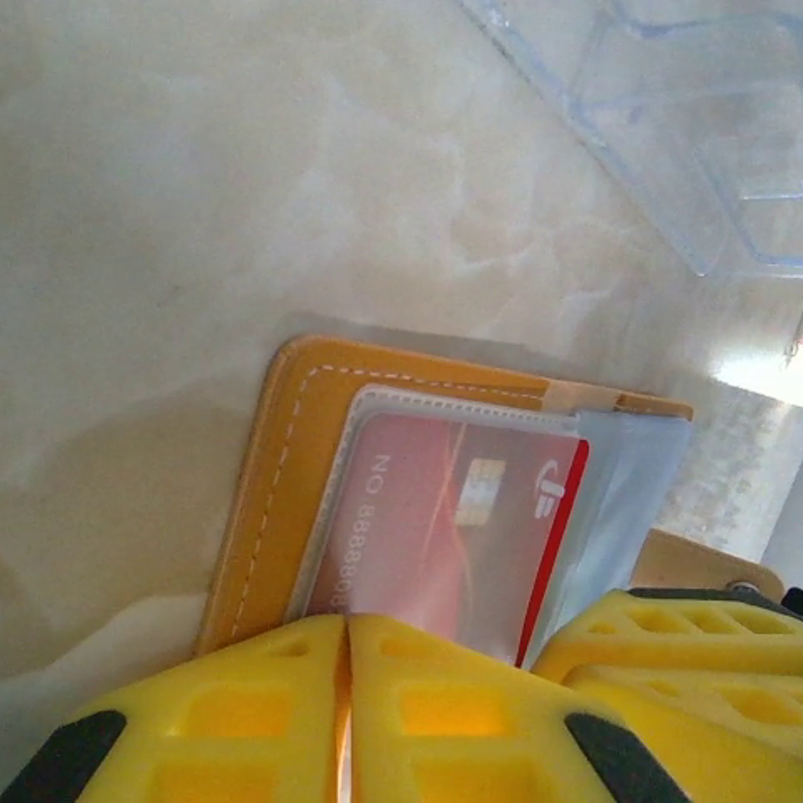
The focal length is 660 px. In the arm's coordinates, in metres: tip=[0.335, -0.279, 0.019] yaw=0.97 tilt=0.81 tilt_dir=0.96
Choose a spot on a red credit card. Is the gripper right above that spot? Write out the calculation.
Red credit card: pixel (455, 536)
Going straight down, the gripper lands at: (310, 624)
Offset right in the image ≈ 0.024 m
Offset up in the image ≈ 0.008 m
Image right, in the arm's axes = (cos(yaw), sin(yaw)) = (cos(0.97), sin(0.97)) = (0.565, 0.825)
Image up, in the arm's axes = (-sin(yaw), cos(yaw)) = (-0.825, 0.565)
Move = offset right × image right + offset up × image up = 0.024 × (0.565, 0.825) + 0.008 × (-0.825, 0.565) = (0.007, 0.024) m
Target = tip + move = (0.335, -0.279) + (0.007, 0.024) = (0.342, -0.255) m
Length of the move = √(0.007² + 0.024²) = 0.025 m
Lined up (within 0.02 m)? 0.025 ≥ 0.02, so no
